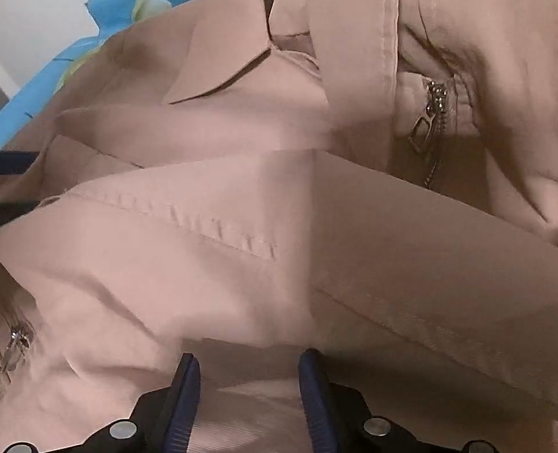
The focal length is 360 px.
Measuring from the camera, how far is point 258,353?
10.8 cm

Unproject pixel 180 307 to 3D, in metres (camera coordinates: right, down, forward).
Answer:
(-0.033, 0.027, 0.115)

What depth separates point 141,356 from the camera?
116 millimetres

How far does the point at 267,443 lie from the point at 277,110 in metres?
0.152

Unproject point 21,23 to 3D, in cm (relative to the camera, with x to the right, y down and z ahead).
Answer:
(-54.4, -48.5, 53.8)

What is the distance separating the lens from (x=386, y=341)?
91 mm

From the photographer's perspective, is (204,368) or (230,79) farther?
(230,79)

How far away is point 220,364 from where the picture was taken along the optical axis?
11.1 cm

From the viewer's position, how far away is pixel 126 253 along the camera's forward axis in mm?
122

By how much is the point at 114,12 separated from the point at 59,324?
424 millimetres

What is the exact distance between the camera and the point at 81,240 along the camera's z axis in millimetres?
127

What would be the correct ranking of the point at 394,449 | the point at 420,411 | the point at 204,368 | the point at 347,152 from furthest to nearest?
the point at 347,152
the point at 204,368
the point at 420,411
the point at 394,449

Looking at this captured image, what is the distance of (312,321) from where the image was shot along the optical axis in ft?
0.336

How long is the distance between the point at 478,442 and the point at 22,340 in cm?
19.7

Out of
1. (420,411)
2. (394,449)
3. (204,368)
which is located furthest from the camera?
(204,368)

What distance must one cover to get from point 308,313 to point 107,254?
3.06 inches

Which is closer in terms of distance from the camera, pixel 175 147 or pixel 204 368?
pixel 204 368

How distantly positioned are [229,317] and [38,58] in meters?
0.846

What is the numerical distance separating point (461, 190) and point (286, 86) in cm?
10.7

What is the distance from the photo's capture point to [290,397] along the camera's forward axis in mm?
101

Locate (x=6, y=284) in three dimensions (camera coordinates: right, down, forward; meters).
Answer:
(-0.153, 0.027, 0.156)

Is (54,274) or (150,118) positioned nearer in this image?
(54,274)

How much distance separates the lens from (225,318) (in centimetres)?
11.0
